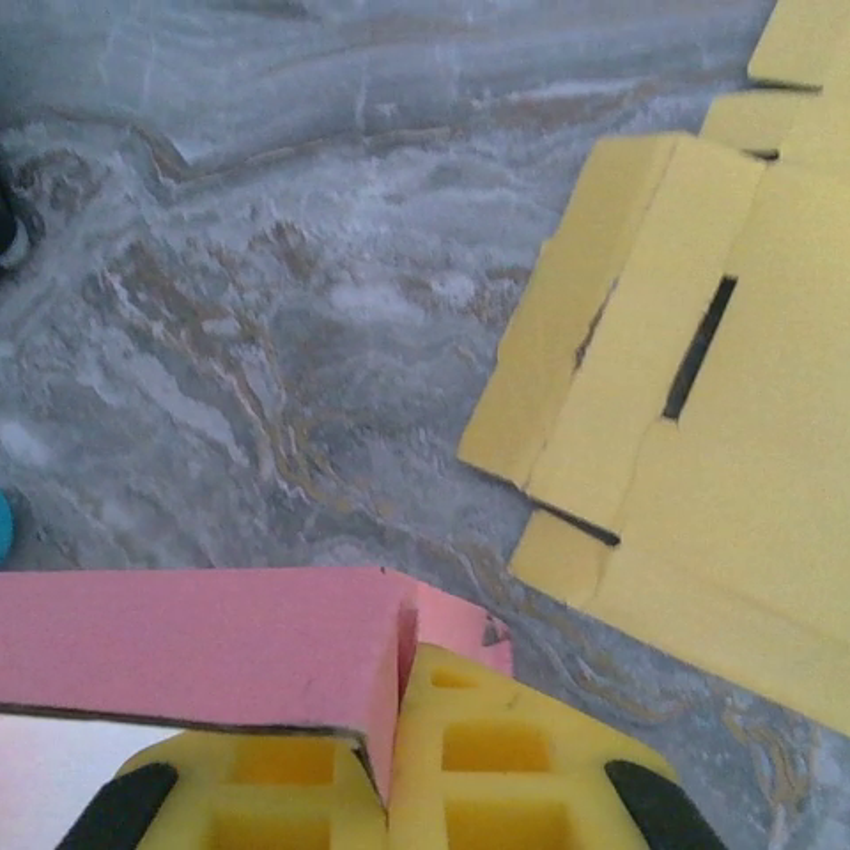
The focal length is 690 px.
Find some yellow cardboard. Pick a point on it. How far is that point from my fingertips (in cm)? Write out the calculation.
Where the fingertips would meet: pixel (389, 687), depth ≈ 9.3 cm
Yellow cardboard: pixel (774, 514), depth ≈ 20.5 cm
Ahead = object depth − fingertip depth = 20.5 − 9.3 = 11.2 cm
Right of the fingertips ≈ 11.6 cm
Down from the fingertips ≈ -0.9 cm
Distance = √(ahead² + right² + down²) = √(11.2² + 11.6² + (-0.9)²) = 16.1 cm
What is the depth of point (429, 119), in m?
0.283
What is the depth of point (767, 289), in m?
0.215
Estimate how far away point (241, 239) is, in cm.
28.7
